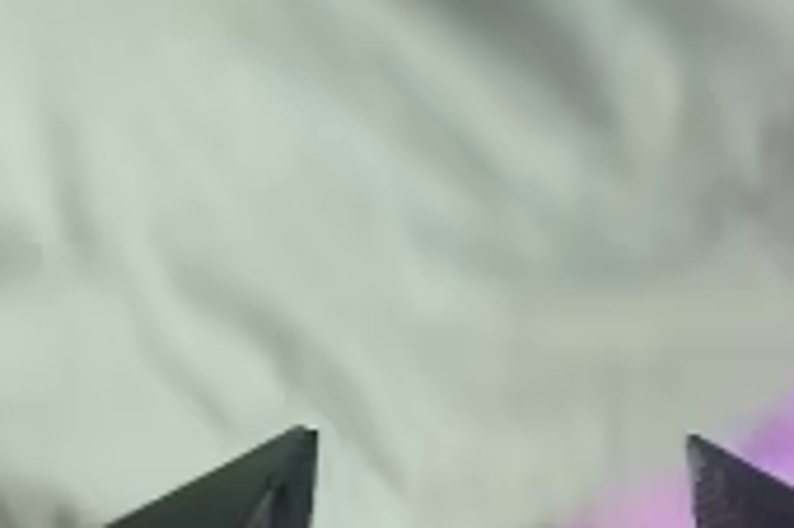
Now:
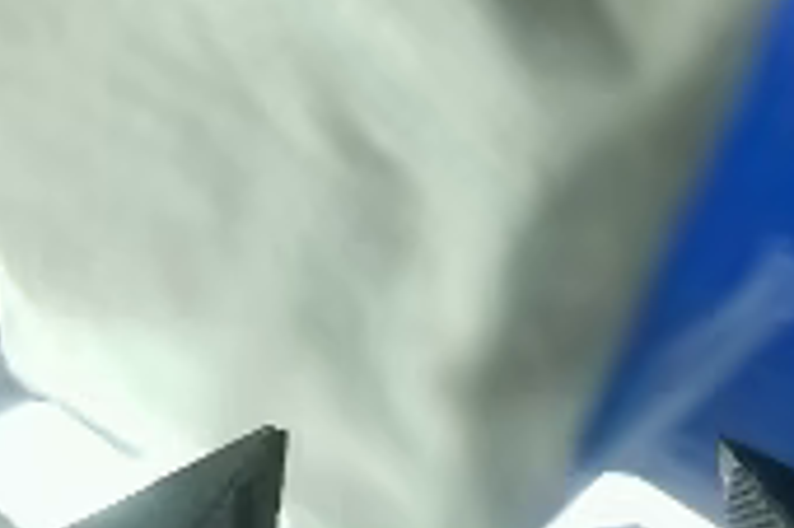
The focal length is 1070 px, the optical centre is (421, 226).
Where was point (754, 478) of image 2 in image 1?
on the gripper
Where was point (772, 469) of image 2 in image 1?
on the gripper
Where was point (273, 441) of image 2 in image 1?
on the gripper
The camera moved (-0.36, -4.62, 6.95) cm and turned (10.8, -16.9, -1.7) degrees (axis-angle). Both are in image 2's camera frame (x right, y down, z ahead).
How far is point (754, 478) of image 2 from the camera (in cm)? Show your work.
In image 1: it moves with the camera, so can't triangulate
Estimated depth ~ 14.3 cm
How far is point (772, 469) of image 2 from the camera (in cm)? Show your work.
In image 1: it moves with the camera, so can't triangulate
Estimated depth ~ 14.7 cm
